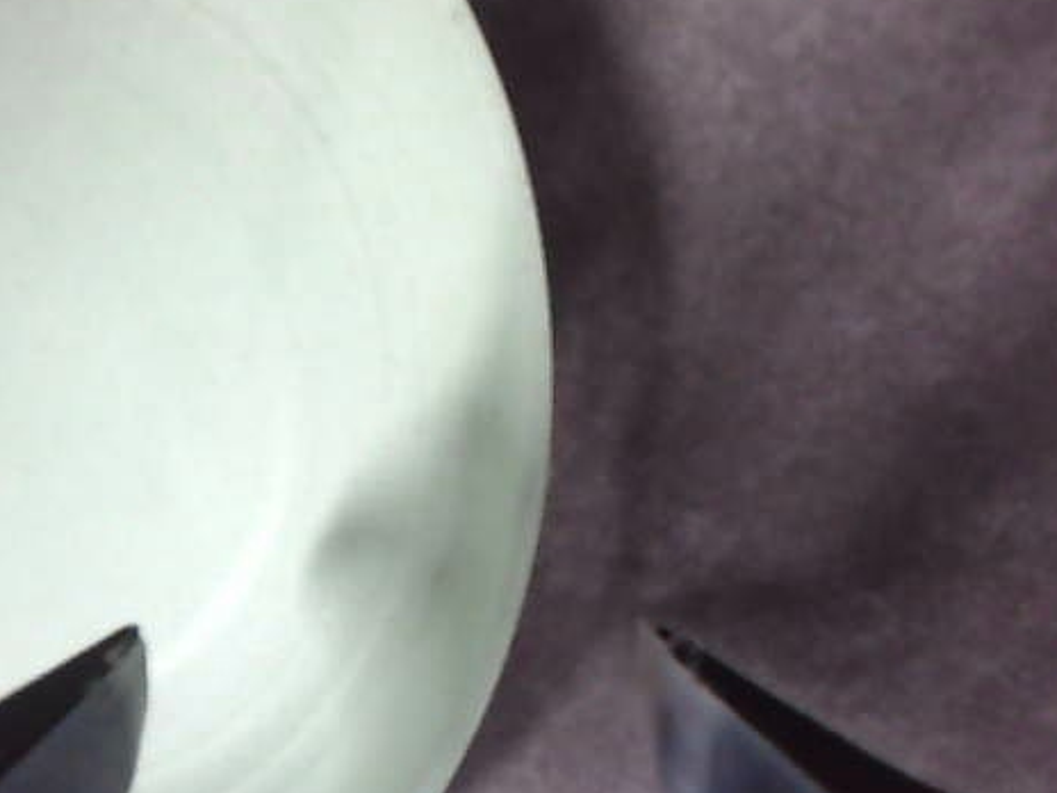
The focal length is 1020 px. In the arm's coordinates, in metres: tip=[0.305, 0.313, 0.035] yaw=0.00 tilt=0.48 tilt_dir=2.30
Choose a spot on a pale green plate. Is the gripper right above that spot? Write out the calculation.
Pale green plate: at (74, 411)
Going straight down, the gripper lands at: (413, 652)
Gap right in the image: about -0.063 m
Gap up in the image: about 0.031 m
Image right, in the arm's axes = (cos(yaw), sin(yaw)) = (cos(0.00), sin(0.00)) = (1.000, 0.000)
Image up, in the arm's axes = (-sin(yaw), cos(yaw)) = (0.000, 1.000)
Move = gap right * image right + gap up * image up = -0.063 * (1.000, 0.000) + 0.031 * (0.000, 1.000) = (-0.063, 0.031) m
Target = tip + move = (0.305, 0.313) + (-0.063, 0.031) = (0.242, 0.344) m
Distance to move = sqrt((-0.063)^2 + 0.031^2) = 0.070 m
Lined up (within 0.02 m)? 0.070 >= 0.02, so no
